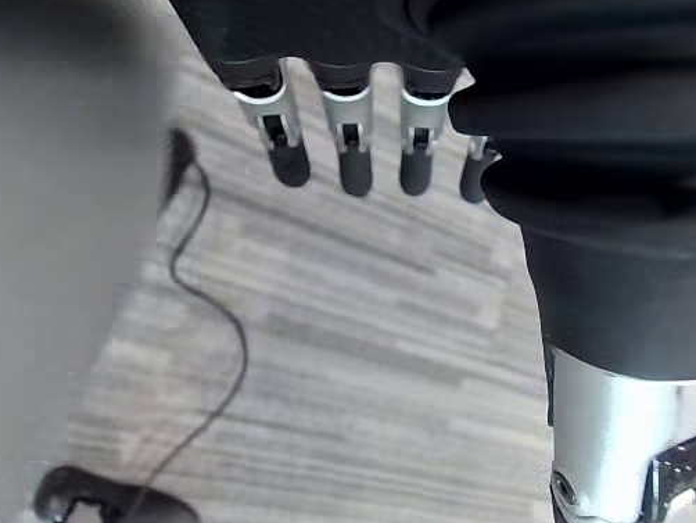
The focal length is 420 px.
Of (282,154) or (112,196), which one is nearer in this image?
(112,196)

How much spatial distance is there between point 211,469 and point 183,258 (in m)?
0.26

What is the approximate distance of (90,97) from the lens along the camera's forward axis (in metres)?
0.14

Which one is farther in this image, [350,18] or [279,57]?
[279,57]

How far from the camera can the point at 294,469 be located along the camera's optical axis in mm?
551

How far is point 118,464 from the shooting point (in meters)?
0.49

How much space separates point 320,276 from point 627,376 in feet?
1.56

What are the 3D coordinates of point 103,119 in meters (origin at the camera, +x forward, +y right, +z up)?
(0.144, -0.078, 0.045)

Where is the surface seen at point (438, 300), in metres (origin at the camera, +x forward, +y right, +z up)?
(0.618, 0.140, -0.059)

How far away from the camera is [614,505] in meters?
0.12

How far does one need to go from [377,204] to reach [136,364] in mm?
356

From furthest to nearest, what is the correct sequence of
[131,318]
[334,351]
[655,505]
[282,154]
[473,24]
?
[334,351]
[131,318]
[282,154]
[655,505]
[473,24]

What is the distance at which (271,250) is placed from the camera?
1.785 feet

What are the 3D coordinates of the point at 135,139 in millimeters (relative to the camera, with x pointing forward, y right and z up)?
(155, -73, 42)

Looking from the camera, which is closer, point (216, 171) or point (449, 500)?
point (216, 171)

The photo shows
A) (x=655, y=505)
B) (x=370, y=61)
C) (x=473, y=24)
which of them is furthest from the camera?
(x=655, y=505)

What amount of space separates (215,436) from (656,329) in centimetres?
54.5

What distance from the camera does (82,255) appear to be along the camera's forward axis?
0.465 ft

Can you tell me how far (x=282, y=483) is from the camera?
1.793 feet

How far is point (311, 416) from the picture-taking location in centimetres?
55.8

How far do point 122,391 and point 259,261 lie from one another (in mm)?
210

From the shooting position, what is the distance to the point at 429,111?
16.6 cm

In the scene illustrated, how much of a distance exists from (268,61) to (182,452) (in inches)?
20.89
